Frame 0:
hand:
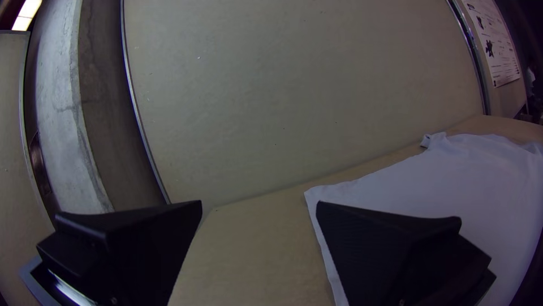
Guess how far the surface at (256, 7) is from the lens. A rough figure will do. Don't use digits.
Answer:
Forty-nine centimetres.
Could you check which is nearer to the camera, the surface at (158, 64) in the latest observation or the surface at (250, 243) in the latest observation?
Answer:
The surface at (250, 243) in the latest observation.
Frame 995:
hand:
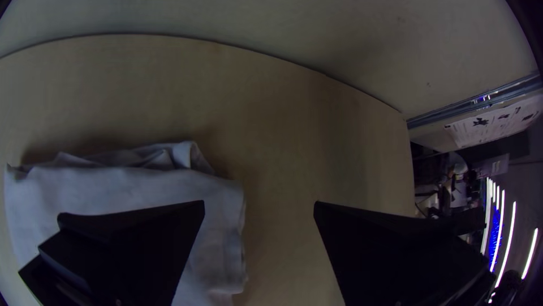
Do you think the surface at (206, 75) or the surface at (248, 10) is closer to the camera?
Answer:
The surface at (248, 10).
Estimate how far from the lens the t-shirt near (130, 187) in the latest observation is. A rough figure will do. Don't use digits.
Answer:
Seventeen centimetres.
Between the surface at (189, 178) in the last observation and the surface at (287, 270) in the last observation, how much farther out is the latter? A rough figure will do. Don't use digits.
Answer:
Six centimetres.
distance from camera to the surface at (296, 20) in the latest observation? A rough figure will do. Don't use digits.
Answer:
Twenty-three centimetres.
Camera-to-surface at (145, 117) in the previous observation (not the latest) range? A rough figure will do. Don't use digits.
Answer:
Fifty-nine centimetres.
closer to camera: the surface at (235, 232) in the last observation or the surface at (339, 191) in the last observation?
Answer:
The surface at (235, 232) in the last observation.
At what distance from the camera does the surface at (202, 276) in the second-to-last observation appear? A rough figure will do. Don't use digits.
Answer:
Twenty-eight centimetres.
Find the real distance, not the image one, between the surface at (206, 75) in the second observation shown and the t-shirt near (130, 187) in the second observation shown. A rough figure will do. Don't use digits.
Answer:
Eighteen centimetres.
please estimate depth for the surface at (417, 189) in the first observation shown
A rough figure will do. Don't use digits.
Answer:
Twenty-seven centimetres.
